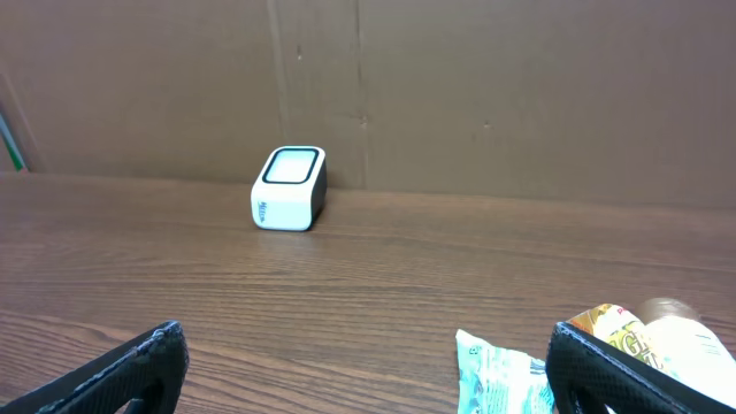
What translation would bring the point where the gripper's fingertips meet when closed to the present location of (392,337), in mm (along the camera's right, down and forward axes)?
(26, 86, 246)

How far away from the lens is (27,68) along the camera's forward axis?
750 millimetres

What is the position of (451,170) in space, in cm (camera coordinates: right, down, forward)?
(14.2, -5.7, 61.2)

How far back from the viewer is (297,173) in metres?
0.543

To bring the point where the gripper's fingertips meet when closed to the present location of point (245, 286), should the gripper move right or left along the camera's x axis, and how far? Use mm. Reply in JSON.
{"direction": "left", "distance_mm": 134}

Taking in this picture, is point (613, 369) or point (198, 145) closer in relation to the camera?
point (613, 369)

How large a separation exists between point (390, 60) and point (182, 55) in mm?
371

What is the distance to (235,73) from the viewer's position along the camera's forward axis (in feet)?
2.088

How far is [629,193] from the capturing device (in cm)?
55.8

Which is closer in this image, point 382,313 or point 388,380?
point 388,380

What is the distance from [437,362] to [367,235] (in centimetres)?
22.7

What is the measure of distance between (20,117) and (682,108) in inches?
48.20

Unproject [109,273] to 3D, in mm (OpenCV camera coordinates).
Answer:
(-314, 83, 456)

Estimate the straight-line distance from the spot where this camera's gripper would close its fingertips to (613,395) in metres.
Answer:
0.054

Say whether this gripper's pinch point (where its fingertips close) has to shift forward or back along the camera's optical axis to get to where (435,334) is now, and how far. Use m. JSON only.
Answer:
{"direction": "forward", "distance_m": 0.248}

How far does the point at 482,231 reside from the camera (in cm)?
50.8

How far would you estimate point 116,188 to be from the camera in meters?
0.725

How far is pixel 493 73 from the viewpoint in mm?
535

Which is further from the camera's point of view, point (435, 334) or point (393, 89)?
point (393, 89)

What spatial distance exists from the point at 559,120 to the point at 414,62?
0.227 metres

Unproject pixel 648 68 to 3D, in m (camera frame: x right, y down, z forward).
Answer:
(0.373, -0.181, 0.487)

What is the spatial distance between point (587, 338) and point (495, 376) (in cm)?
21.1

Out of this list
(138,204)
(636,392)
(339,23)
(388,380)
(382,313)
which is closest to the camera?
(636,392)

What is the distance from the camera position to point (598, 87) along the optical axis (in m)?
0.510

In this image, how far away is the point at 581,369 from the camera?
80mm

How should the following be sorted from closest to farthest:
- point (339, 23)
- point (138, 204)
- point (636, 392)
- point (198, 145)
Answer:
1. point (636, 392)
2. point (339, 23)
3. point (138, 204)
4. point (198, 145)

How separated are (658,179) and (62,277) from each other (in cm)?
81.4
